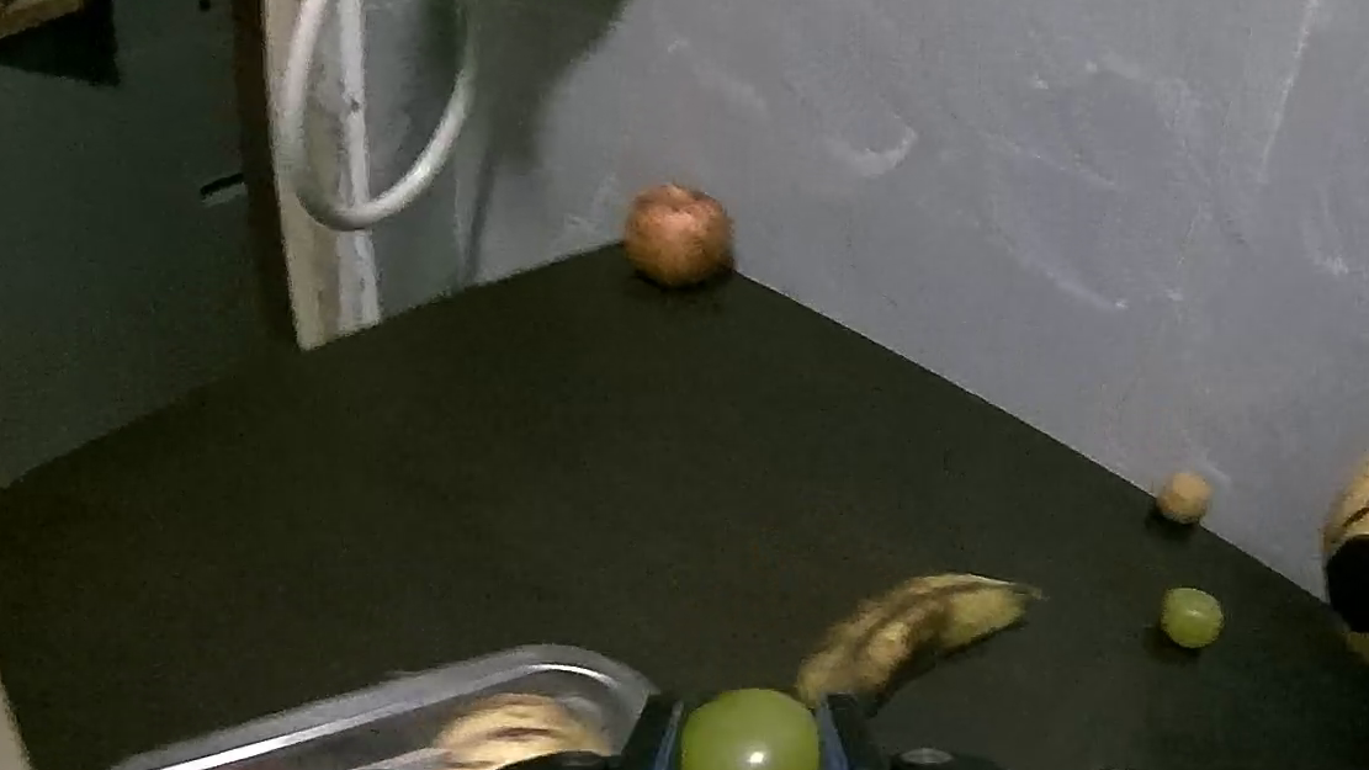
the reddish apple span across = 0.067 m
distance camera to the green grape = 0.147 m
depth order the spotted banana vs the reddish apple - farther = the reddish apple
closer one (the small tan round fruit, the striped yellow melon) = the striped yellow melon
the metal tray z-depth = 0.257 m
